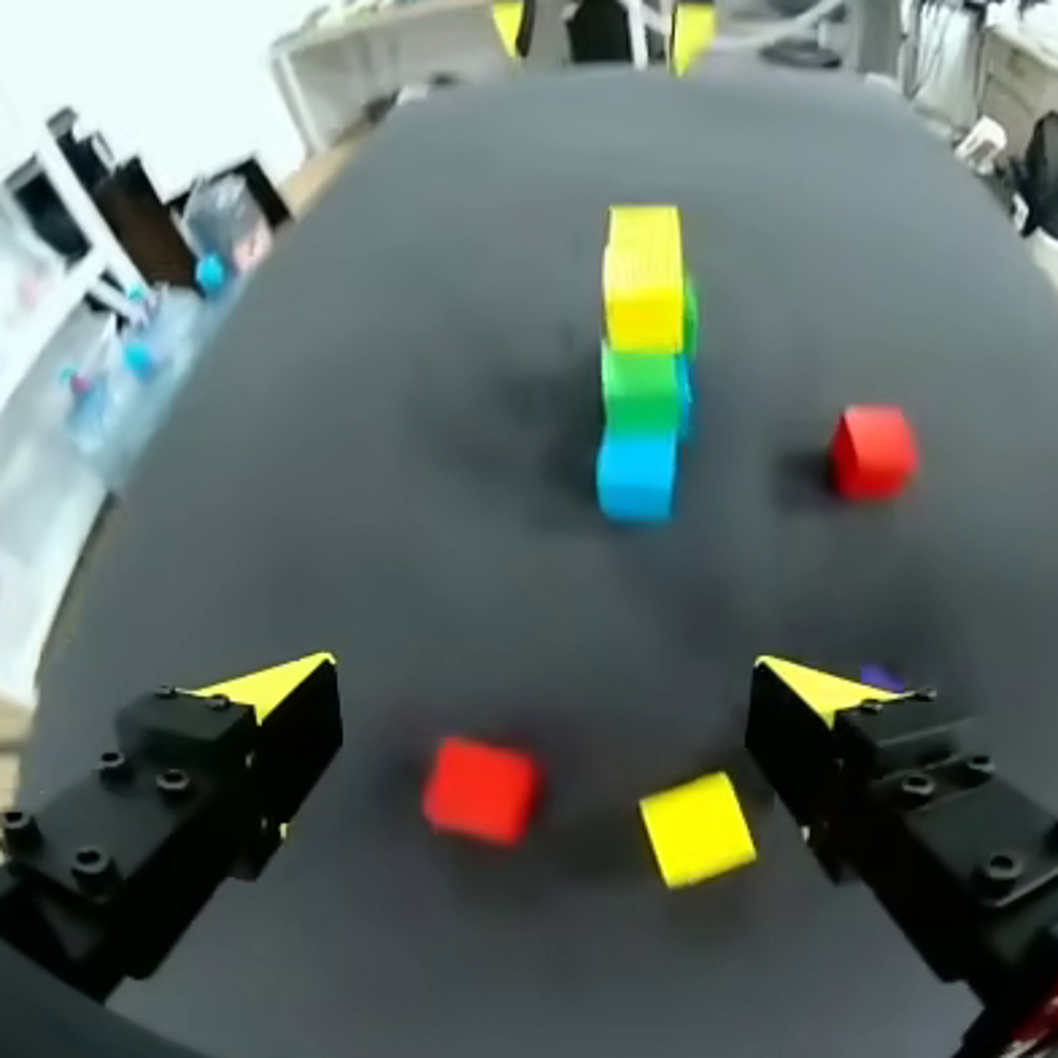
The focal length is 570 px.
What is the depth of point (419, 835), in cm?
18.5
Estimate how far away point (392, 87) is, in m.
2.732
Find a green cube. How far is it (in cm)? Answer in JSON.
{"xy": [638, 384], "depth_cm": 21.9}
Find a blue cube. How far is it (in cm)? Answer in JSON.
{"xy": [638, 460], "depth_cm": 23.2}
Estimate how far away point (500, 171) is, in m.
0.473
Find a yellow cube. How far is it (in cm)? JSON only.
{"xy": [697, 835], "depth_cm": 14.8}
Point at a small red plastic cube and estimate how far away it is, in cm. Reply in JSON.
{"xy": [481, 789], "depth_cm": 16.8}
